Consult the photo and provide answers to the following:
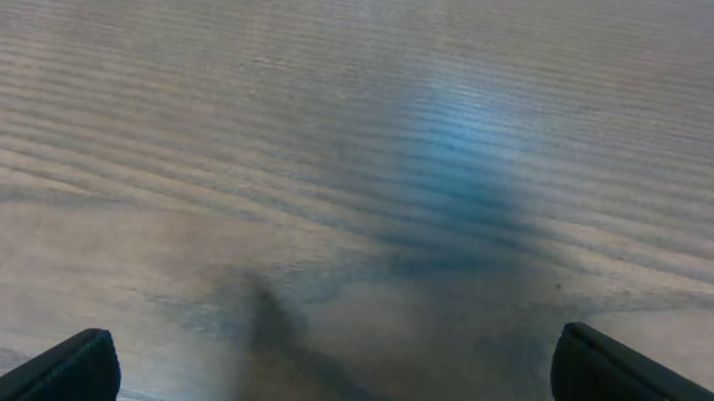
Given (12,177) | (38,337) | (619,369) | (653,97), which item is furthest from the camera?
(653,97)

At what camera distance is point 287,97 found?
212 millimetres

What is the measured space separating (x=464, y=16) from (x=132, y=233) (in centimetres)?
18.6

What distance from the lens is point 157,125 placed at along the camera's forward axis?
20.2cm

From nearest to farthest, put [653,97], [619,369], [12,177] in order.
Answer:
[619,369]
[12,177]
[653,97]

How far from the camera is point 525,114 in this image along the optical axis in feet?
0.709

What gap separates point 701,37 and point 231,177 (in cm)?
23.9

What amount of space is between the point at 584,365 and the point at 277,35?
19.3cm

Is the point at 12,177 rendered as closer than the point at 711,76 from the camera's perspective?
Yes

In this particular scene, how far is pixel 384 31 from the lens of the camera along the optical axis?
0.759 feet

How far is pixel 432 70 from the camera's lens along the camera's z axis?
0.730 feet

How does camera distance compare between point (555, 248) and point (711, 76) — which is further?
point (711, 76)

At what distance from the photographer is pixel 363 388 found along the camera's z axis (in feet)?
0.542

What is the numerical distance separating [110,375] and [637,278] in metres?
0.182

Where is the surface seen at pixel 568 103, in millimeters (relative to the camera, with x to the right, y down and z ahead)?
(96, -45, 220)

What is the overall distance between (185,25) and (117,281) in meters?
0.128

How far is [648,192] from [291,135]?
151mm

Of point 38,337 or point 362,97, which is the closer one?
point 38,337

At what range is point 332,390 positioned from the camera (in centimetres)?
16.4

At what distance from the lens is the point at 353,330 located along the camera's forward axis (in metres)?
0.173

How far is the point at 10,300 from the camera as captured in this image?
0.167 meters

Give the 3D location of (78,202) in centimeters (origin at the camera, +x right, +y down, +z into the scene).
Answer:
(-11.3, 0.1, 18.5)

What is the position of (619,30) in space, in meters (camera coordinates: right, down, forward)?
(0.131, -0.085, 0.241)
